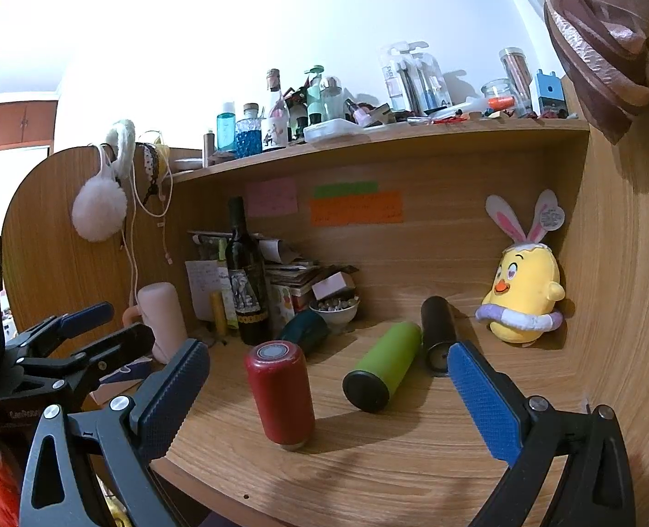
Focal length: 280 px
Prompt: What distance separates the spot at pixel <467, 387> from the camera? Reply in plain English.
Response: The camera is 8.9 cm from the spot at pixel <467, 387>.

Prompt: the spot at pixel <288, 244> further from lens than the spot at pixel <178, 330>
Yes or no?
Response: Yes

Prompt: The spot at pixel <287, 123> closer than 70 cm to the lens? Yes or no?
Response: Yes

